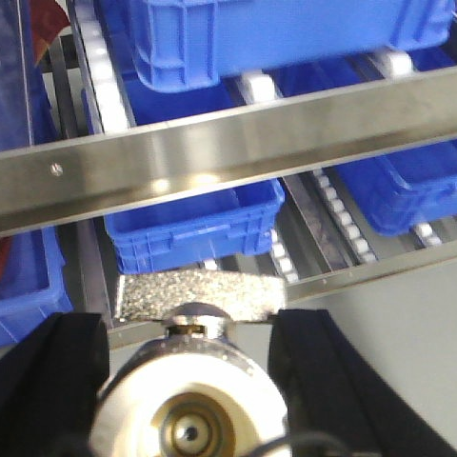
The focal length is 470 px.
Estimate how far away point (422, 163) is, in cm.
102.6
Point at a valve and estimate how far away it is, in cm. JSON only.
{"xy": [189, 404], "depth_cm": 10.3}
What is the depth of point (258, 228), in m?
0.90
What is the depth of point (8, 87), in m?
0.48
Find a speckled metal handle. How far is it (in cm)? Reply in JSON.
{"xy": [198, 294], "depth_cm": 13.1}
